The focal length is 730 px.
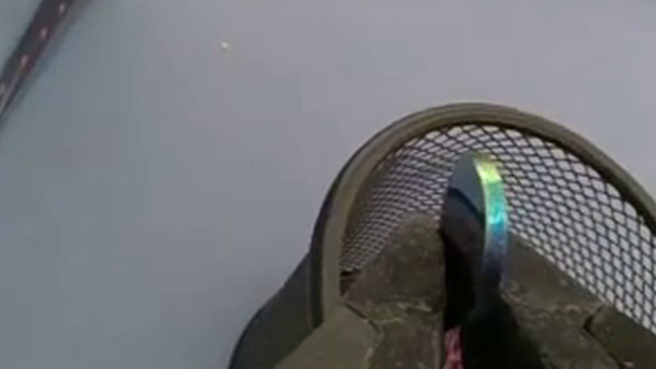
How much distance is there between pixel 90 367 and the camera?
0.210m

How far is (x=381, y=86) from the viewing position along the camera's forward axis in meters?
0.287

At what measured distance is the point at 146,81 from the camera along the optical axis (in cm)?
25.6

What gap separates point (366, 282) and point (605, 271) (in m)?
0.109

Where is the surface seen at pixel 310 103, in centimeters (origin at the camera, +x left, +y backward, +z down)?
(0.6, -27.4, -3.1)

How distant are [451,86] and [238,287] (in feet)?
0.415

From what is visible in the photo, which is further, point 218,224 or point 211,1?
point 211,1

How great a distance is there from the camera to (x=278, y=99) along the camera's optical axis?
0.270 meters

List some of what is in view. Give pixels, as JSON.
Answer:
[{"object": "round black wire-mesh cup", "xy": [594, 229]}]

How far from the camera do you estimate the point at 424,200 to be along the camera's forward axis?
0.164 metres

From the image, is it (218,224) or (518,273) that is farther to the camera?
(218,224)

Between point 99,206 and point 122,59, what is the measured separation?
5.7 centimetres

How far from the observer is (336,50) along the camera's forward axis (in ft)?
0.947

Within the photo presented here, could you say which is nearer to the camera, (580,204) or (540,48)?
(580,204)

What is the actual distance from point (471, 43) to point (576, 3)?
7.5 centimetres

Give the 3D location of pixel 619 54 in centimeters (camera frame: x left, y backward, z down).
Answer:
(-14.3, -34.1, -6.3)

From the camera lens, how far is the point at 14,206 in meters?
0.224

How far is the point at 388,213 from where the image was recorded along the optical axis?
0.157 m
